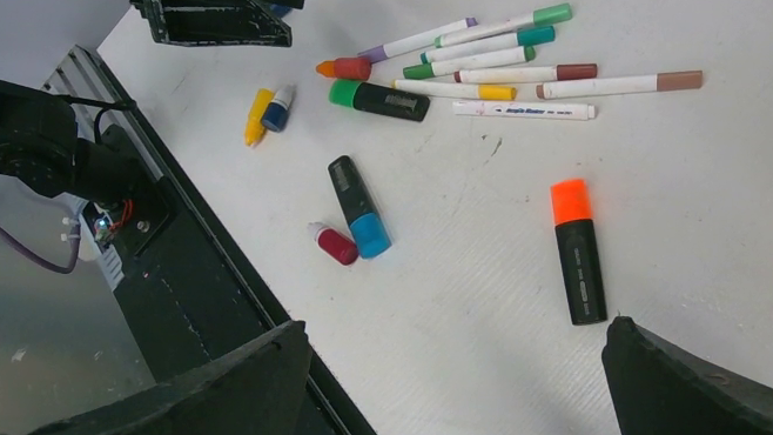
The gripper needs to line up with the blue cap near (x=367, y=231); what side-to-side move does that take, in centimetres?
7.7 cm to the left.

The gripper needs to line up with the orange-capped highlighter near (x=571, y=202); what side-to-side move does that take, in centimetres?
8.2 cm to the right.

How far is it, along the gripper's heading, from the fingertips to the orange-capped highlighter near (x=571, y=202), in centimetres?
19.0 cm.

Tell me the distance between the camera and the blue cap near (x=367, y=231). Measure in centimetres.
43.0 cm.

